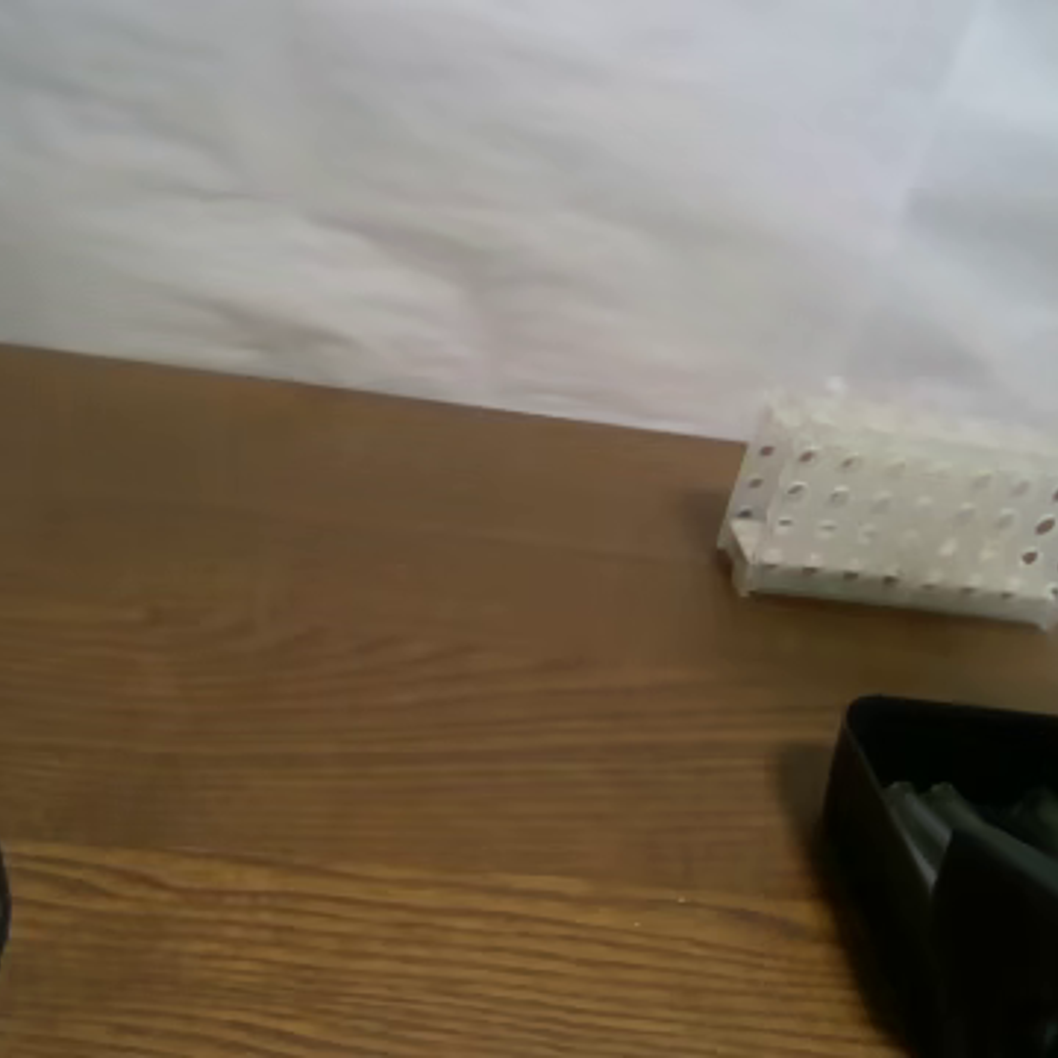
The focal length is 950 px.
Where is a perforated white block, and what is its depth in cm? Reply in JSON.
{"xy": [915, 512], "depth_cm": 47.2}
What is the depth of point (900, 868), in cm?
29.3
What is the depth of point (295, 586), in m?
0.43
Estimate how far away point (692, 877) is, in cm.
32.2
